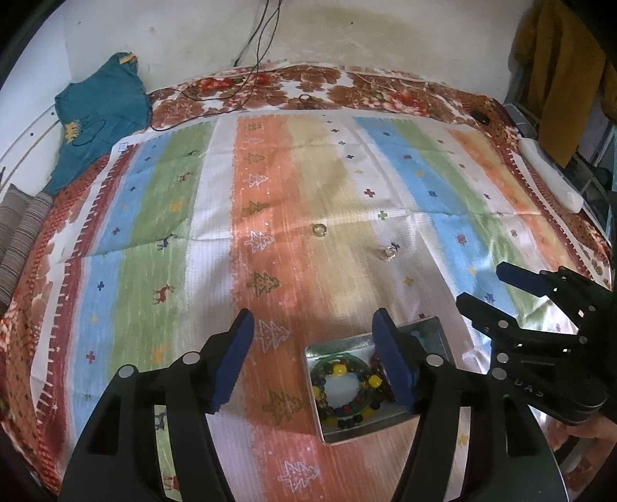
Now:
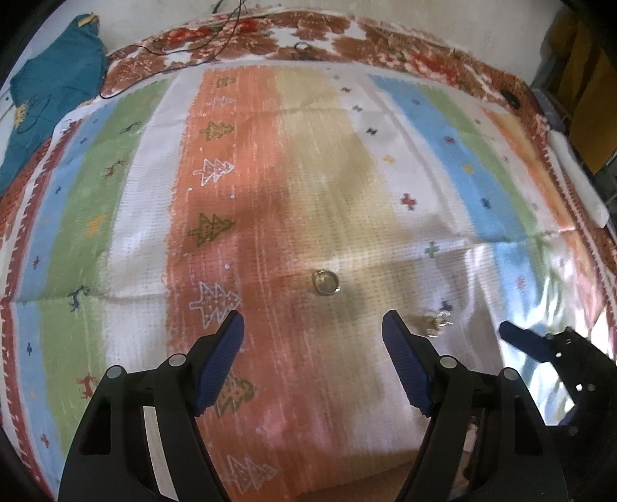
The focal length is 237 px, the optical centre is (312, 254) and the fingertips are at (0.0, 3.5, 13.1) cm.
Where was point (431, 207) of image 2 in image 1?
[385, 195]
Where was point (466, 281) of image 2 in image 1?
[408, 232]
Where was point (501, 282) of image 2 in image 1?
[438, 235]
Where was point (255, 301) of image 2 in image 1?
[282, 239]
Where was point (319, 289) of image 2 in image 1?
[316, 234]
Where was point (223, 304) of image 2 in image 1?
[264, 241]
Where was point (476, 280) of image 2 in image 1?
[416, 232]
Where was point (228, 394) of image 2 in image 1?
[264, 284]
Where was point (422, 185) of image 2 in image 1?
[380, 184]
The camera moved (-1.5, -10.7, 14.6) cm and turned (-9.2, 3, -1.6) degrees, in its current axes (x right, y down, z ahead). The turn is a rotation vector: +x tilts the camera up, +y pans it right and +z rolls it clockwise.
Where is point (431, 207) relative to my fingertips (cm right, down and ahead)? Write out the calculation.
Same point in image 1: (385, 195)
Lens distortion: too large to triangulate
Depth by eye ≈ 21.9 cm
Right of the camera ≈ 12.2 cm
Down from the camera ≈ -4.9 cm
From the fingertips = (right, down, depth) − fingertips = (12.2, -4.9, 21.9) − (0.0, 3.5, 13.1) = (12.2, -8.4, 8.8) cm
Would the fingertips close on that exact spot? no
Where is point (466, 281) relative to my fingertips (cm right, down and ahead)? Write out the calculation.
Same point in image 1: (408, 232)
Lens distortion: too large to triangulate
Depth by eye ≈ 18.8 cm
Right of the camera ≈ 14.4 cm
Down from the camera ≈ 2.5 cm
From the fingertips = (right, down, depth) − fingertips = (14.4, 2.5, 18.8) − (0.0, 3.5, 13.1) = (14.4, -1.0, 5.7) cm
Would the fingertips close on that exact spot? no
